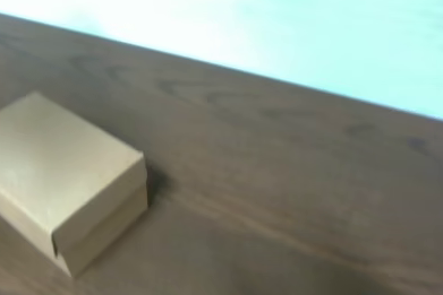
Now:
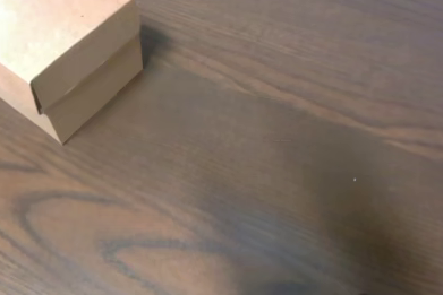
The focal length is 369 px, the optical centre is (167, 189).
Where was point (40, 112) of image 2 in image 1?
[56, 255]
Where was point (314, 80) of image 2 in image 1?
[301, 219]
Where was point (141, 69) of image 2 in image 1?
[145, 208]
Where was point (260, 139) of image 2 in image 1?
[254, 275]
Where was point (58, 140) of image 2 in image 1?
[69, 274]
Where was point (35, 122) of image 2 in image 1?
[50, 258]
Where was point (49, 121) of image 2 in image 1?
[63, 259]
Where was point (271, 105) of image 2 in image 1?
[263, 242]
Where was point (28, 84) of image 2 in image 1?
[49, 235]
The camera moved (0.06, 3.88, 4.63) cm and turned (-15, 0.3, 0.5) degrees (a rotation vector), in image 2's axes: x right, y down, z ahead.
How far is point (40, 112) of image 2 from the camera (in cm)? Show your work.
In image 1: (56, 255)
Lens distortion: small
Corrected for the turn = (56, 255) rotated by (15, -0.3, -0.5) degrees = (55, 159)
Shift in y = 159 − 112 = 47 px
Pixels from centre = 159 − 189 = -30 px
Depth = (focal length × move down − pixels from centre × move ahead) ÷ shift = (369 × 3.88 − (-30) × 4.63) ÷ 47 = (1431.72 − (-138.9)) ÷ 47 = 1570.62 ÷ 47 = 33.4 cm
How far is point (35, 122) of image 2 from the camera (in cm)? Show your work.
In image 1: (50, 258)
Lens distortion: small
Corrected for the turn = (50, 258) rotated by (15, -0.3, -0.5) degrees = (50, 162)
Shift in y = 162 − 122 = 40 px
Pixels from centre = 162 − 189 = -27 px
Depth = (focal length × move down − pixels from centre × move ahead) ÷ shift = (369 × 3.88 − (-27) × 4.63) ÷ 40 = (1431.72 − (-125.01)) ÷ 40 = 1556.73 ÷ 40 = 38.9 cm
